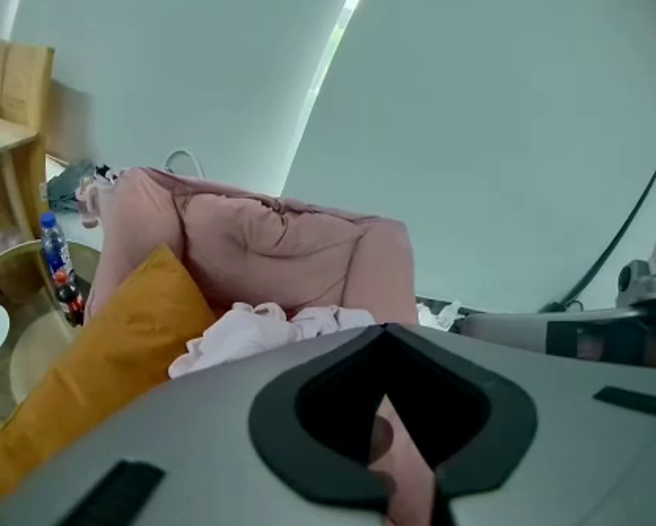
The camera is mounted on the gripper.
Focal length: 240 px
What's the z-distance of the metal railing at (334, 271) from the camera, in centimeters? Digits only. No metal railing visible
Looking at this photo, what's the depth of the spot at (263, 126), in centimeters? Digits only. 69.3
